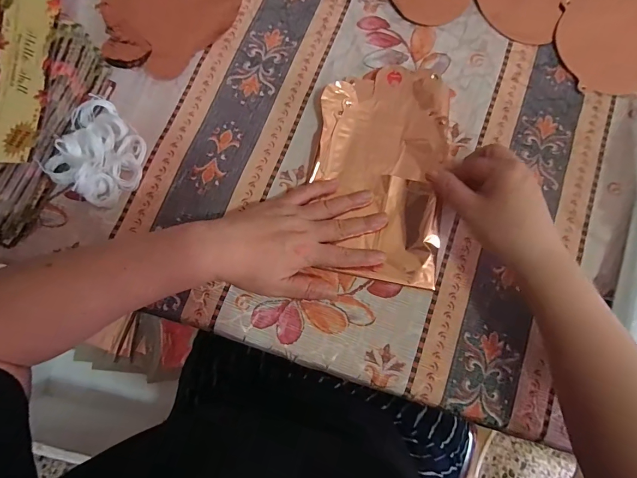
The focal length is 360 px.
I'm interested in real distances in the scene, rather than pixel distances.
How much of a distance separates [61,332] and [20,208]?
0.131 m

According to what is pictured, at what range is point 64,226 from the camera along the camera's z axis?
35.5cm

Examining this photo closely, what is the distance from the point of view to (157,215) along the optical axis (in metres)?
0.360

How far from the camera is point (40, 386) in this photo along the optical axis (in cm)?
95.0

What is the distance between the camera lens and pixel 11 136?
0.303 m

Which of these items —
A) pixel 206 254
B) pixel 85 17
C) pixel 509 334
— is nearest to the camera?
pixel 206 254

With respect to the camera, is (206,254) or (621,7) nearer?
(206,254)

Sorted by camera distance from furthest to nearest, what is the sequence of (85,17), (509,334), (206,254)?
(85,17), (509,334), (206,254)

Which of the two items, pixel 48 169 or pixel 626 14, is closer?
pixel 48 169

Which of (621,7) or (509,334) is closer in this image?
(509,334)

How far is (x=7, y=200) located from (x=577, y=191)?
0.536 m

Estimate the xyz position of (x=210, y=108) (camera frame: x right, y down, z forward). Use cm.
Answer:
(-11.5, -14.0, 38.9)

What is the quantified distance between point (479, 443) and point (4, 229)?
3.135ft

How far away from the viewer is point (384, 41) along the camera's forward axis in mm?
409

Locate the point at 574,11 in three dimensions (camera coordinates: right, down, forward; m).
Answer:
(0.289, -0.258, 0.412)

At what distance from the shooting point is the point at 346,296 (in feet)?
1.144

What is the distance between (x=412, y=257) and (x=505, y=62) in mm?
249

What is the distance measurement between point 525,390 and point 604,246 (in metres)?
0.162

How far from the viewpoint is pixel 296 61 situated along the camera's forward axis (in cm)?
40.2

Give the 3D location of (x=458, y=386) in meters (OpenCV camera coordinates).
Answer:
(0.127, 0.134, 0.330)

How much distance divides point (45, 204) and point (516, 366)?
476 mm

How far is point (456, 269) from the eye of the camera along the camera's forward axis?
35.5cm

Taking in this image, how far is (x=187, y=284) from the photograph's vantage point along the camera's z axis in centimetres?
30.3
